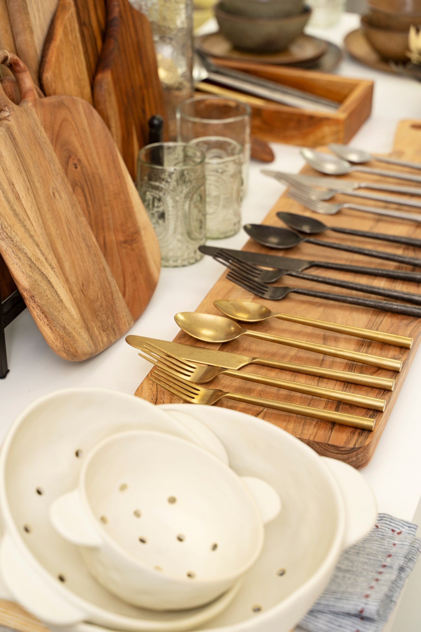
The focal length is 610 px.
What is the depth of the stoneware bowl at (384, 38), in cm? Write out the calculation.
Endpoints: (363, 32), (408, 43)
Real span ≈ 9.6 cm
Span in the image = √((408 - 363)² + (43 - 32)²) = 46 px
Depth = focal length · real span / span in the image = 610 · 9.6 / 46 = 127.3 cm
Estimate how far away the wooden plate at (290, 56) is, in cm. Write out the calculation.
Endpoints: (197, 48), (326, 50)
Real span ≈ 26.8 cm
Span in the image = √((326 - 197)² + (50 - 48)²) = 129 px
Depth = focal length · real span / span in the image = 610 · 26.8 / 129 = 126.7 cm
